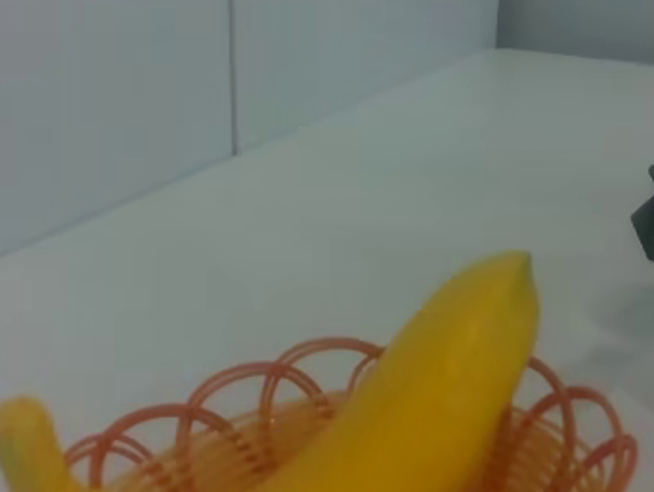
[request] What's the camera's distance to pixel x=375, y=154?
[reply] 27.6 inches
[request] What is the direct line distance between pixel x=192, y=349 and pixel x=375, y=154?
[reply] 10.5 inches
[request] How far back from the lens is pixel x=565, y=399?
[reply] 14.1 inches
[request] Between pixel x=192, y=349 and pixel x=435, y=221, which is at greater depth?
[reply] pixel x=435, y=221
